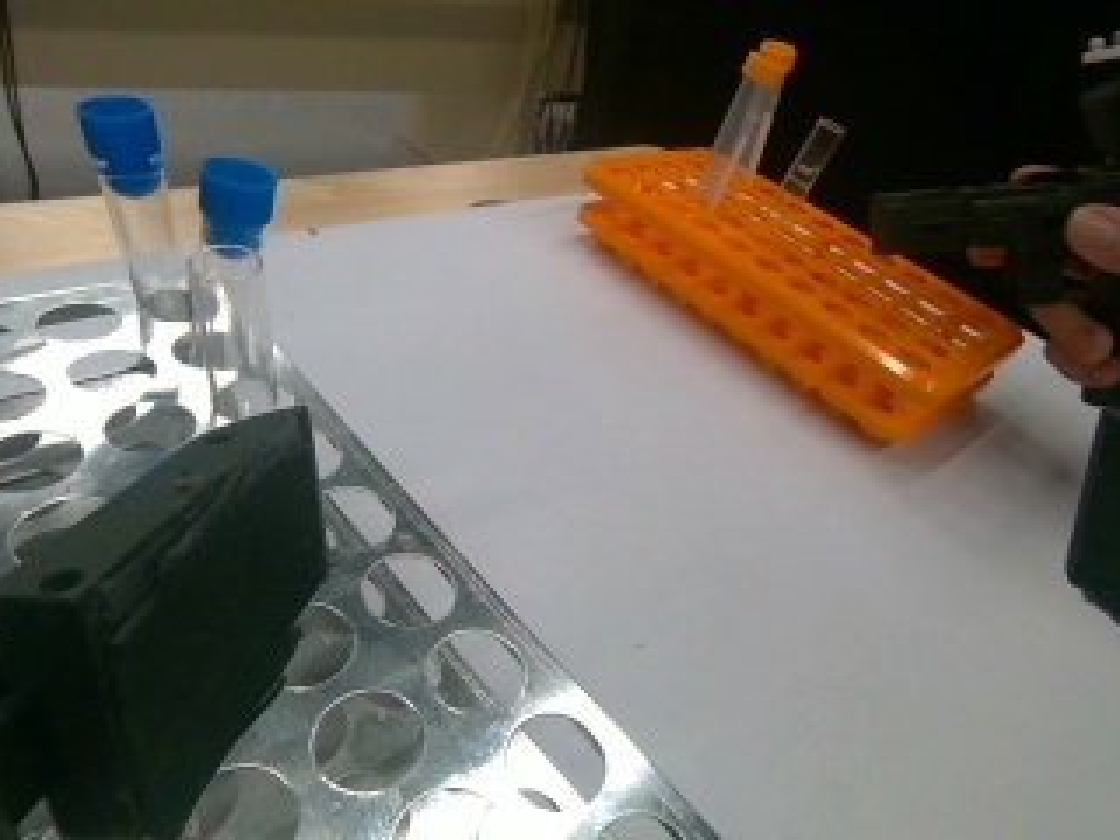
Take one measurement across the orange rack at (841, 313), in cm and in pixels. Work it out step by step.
Actual size ≈ 24.1 cm
Edges: (588, 168), (966, 395)
Size in the image = √((966 - 588)² + (395 - 168)²) = 441 px
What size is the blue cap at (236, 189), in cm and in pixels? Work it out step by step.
Actual size ≈ 2.0 cm
Edges: (232, 241), (240, 158)
Size in the image = √((240 - 232)² + (241 - 158)²) = 83 px
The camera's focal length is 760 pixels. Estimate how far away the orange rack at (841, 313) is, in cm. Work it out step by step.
Distance = focal length × actual size / size in the image = 760 × 24.1 / 441 = 41.5 cm
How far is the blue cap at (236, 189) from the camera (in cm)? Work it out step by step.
Distance = focal length × actual size / size in the image = 760 × 2.0 / 83 = 18.3 cm
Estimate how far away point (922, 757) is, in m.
0.242
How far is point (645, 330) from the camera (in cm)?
40.7
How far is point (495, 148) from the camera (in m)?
1.894
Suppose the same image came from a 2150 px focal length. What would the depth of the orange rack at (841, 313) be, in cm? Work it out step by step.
Distance = focal length × actual size / size in the image = 2150 × 24.1 / 441 = 117.5 cm
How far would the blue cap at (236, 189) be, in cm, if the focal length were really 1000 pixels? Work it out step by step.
Distance = focal length × actual size / size in the image = 1000 × 2.0 / 83 = 24.1 cm
